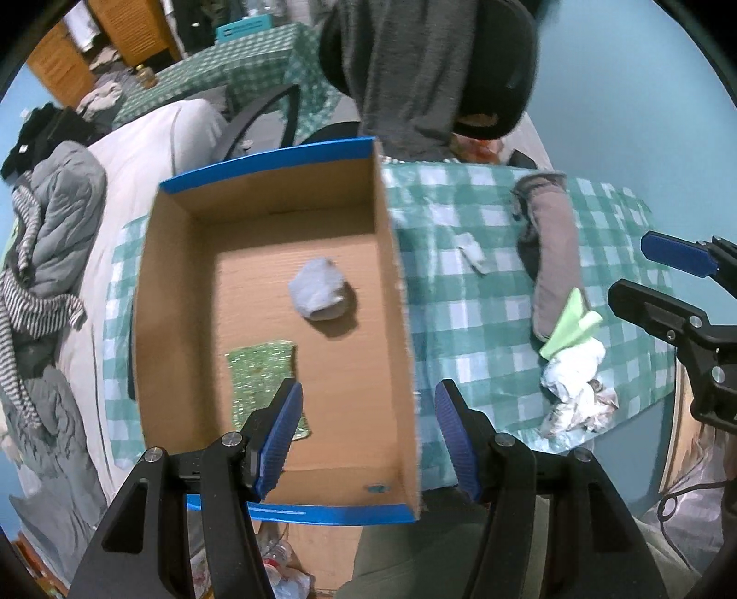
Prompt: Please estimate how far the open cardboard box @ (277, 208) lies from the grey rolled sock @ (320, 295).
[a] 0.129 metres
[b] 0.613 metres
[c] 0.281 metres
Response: a

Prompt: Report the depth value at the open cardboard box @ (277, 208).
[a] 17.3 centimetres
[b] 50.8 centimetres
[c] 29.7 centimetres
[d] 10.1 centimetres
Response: c

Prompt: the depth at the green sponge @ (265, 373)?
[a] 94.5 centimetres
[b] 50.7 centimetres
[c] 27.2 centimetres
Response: c

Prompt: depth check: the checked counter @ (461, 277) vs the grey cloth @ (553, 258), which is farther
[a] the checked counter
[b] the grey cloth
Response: a

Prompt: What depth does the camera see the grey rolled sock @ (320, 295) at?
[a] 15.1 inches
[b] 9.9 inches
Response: b

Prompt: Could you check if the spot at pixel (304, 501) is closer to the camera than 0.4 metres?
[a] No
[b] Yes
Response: b

